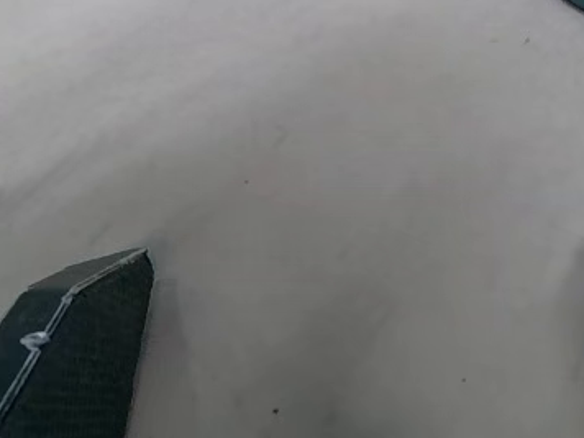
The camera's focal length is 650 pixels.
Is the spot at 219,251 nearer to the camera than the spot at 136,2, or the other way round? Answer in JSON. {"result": "spot at 219,251"}
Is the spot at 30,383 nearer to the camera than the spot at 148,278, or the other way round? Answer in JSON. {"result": "spot at 30,383"}
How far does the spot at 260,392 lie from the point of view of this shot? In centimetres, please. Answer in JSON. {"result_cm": 9.5}
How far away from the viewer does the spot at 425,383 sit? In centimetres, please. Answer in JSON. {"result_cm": 9.4}
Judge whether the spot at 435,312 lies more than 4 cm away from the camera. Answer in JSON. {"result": true}
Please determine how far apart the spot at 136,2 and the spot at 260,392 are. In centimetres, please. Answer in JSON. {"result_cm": 11.2}
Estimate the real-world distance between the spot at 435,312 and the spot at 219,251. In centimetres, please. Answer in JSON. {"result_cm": 3.7}
